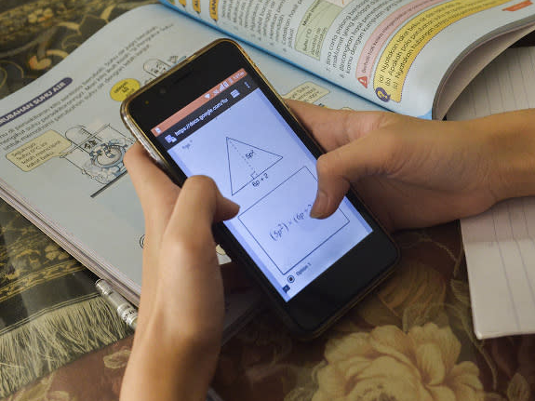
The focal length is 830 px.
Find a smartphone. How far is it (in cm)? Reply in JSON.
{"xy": [263, 184], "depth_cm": 40.6}
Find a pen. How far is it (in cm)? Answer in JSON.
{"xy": [212, 398], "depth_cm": 35.5}
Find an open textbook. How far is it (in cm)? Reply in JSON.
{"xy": [290, 33], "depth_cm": 48.5}
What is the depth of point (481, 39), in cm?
45.3
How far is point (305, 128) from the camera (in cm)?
43.1
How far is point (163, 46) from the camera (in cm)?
51.7
